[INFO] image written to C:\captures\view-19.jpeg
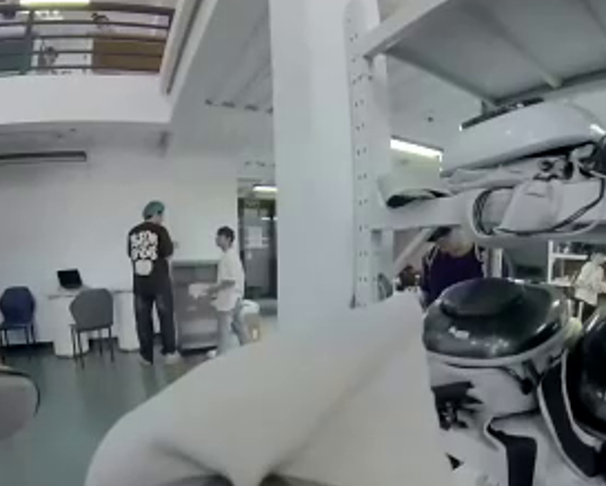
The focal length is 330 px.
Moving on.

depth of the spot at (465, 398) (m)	0.52
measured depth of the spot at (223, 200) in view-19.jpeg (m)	4.34
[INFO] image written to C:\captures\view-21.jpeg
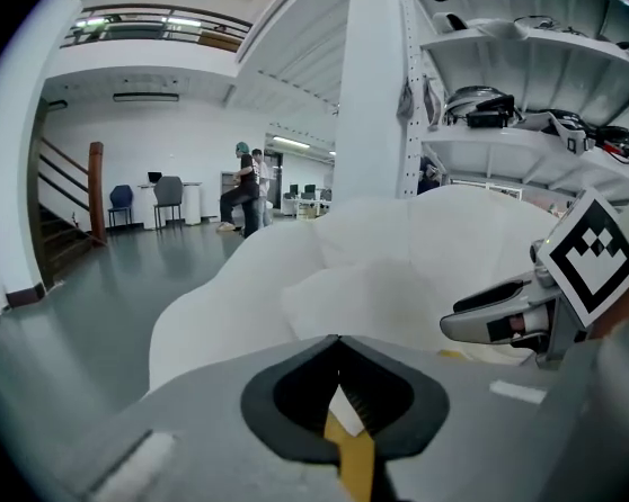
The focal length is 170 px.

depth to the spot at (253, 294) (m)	0.26
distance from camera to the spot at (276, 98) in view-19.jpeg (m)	0.95
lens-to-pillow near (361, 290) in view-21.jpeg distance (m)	0.24
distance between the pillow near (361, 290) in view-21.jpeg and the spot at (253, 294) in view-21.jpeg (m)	0.17
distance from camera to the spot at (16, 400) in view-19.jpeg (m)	0.10
